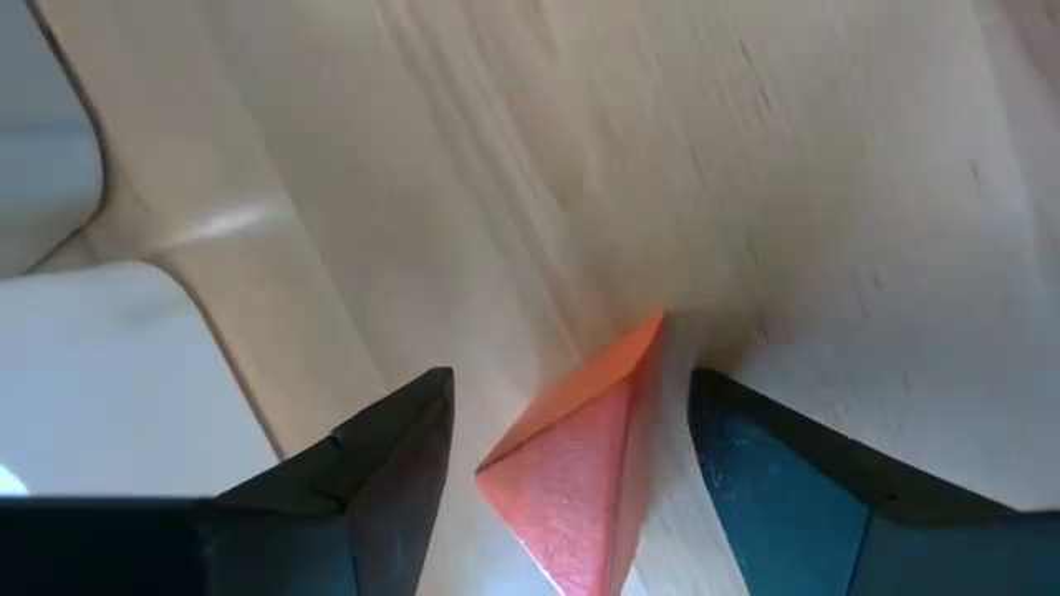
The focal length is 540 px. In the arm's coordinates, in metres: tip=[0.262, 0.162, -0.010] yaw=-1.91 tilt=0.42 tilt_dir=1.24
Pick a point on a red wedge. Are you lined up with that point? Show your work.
Red wedge: pixel (572, 447)
Going straight down, the gripper lands at: (583, 396)
Error right in the image ≈ 0.008 m, ignoring height (the point only appears left of the landing spot because of the viewpoint)
Error up in the image ≈ 0.009 m, ignoring height (the point only appears below the landing spot because of the viewpoint)
Image right, in the arm's axes = (cos(yaw), sin(yaw)) = (cos(-1.91), sin(-1.91)) = (-0.333, -0.943)
Image up, in the arm's axes = (-sin(yaw), cos(yaw)) = (0.943, -0.333)
Move = error right × image right + error up × image up = 0.008 × (-0.333, -0.943) + 0.009 × (0.943, -0.333) = (0.006, -0.011) m
Target = tip + move = (0.262, 0.162) + (0.006, -0.011) = (0.268, 0.151) m
Length of the move = √(0.006² + (-0.011)²) = 0.013 m
Lined up (within 0.02 m)? 0.013 < 0.02, so yes
